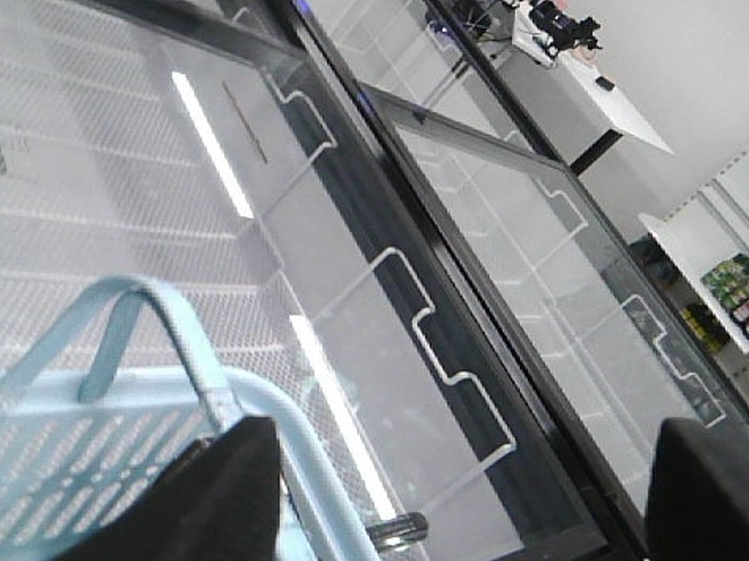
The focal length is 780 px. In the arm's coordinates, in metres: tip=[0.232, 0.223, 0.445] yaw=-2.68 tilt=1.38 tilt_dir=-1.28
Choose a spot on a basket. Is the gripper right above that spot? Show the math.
Basket: pixel (130, 397)
Spot straight below the gripper: below the image
Offset right in the image: about -0.004 m
Offset up in the image: about 0.195 m
Image right, in the arm's axes = (cos(yaw), sin(yaw)) = (cos(-2.68), sin(-2.68)) = (-0.895, -0.445)
Image up, in the arm's axes = (-sin(yaw), cos(yaw)) = (0.445, -0.895)
Move = offset right * image right + offset up * image up = -0.004 * (-0.895, -0.445) + 0.195 * (0.445, -0.895) = (0.090, -0.173) m
New position = tip + move = (0.232, 0.223) + (0.090, -0.173) = (0.322, 0.050) m
Length of the move = sqrt(0.090^2 + (-0.173)^2) = 0.195 m
Lined up (within 0.02 m)? 0.195 >= 0.02, so no
